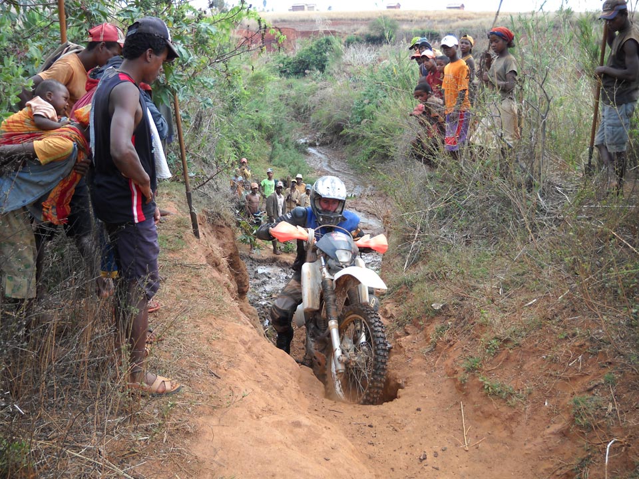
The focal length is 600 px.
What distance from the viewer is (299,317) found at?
6262 mm

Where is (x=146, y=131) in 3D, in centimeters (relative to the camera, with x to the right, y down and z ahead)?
(-99, -62, 342)

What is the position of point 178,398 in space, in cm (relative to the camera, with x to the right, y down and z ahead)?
(-85, 96, 357)

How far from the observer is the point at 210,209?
9.66 metres

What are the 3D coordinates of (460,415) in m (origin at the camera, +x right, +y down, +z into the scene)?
(1.15, 1.44, 4.87)

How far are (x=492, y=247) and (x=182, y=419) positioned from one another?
177 inches

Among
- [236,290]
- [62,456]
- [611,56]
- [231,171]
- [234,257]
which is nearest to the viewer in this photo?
[62,456]

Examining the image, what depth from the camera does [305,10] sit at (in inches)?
2744

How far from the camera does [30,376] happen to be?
289 centimetres

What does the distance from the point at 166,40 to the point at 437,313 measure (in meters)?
4.13

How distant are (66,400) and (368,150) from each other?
694 inches

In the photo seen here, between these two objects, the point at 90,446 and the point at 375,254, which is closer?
the point at 90,446

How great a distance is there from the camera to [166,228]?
7.24 m

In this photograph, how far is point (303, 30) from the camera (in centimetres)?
4528

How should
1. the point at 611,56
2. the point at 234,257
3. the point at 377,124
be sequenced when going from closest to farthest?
the point at 611,56 < the point at 234,257 < the point at 377,124

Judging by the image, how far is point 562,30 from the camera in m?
7.76

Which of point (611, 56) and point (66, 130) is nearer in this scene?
point (66, 130)

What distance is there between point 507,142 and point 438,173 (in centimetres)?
115

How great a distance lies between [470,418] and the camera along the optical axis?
4789 millimetres

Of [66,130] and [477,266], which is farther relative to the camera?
[477,266]

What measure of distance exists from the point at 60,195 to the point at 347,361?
2778mm

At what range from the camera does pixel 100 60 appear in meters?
4.56

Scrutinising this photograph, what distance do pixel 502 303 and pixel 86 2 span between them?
514 centimetres
